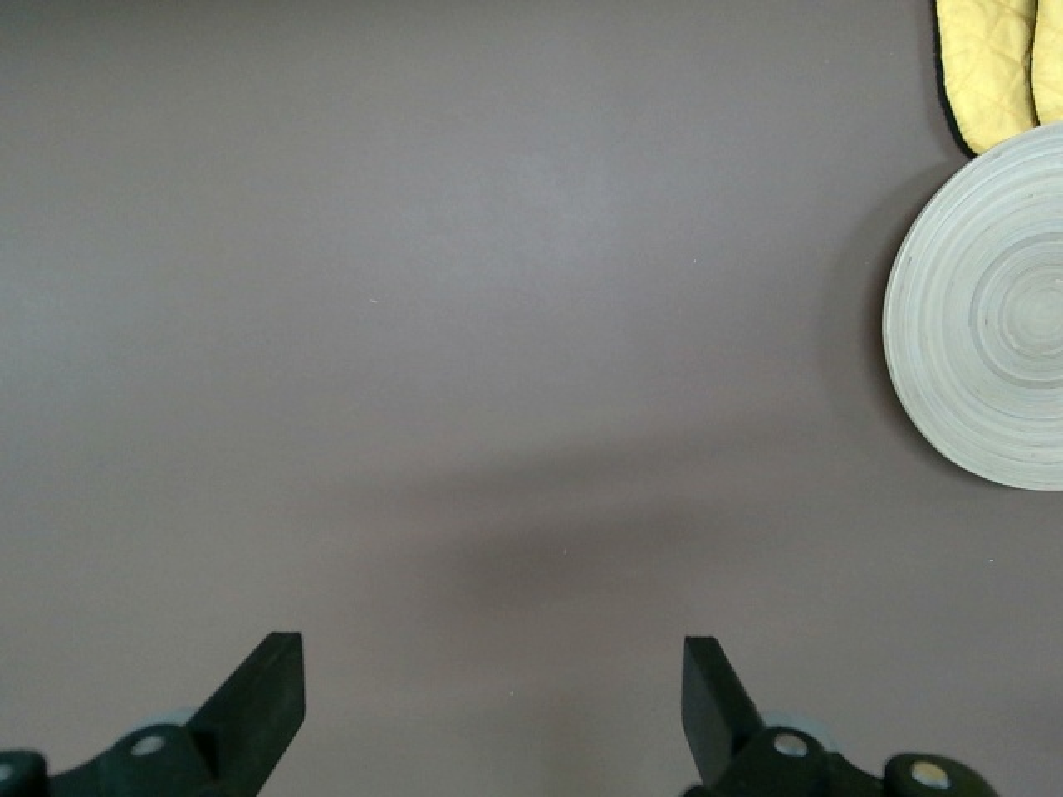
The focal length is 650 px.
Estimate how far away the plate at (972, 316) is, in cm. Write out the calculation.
Actual size ~ 25.3 cm
Edge pixels: (973, 161), (973, 472)
Apparent size = 472 - 161 = 311 px
Depth = focal length * actual size / apparent size = 650 * 25.3 / 311 = 52.9 cm
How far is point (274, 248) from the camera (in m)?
0.551
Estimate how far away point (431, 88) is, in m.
0.530
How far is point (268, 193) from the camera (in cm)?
54.5
